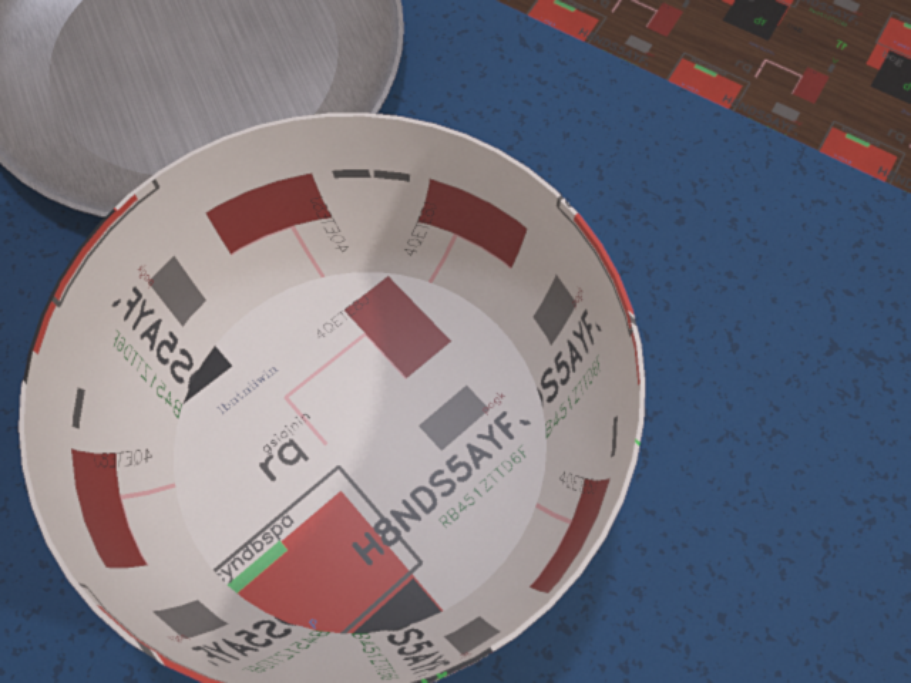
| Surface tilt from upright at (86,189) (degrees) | 68 |
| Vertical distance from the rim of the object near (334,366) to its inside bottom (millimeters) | 68 |
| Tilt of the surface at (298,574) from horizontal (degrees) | 0 |
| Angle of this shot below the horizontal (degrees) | 68 |
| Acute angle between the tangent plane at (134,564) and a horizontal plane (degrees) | 72 |
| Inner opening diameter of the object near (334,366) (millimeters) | 161 |
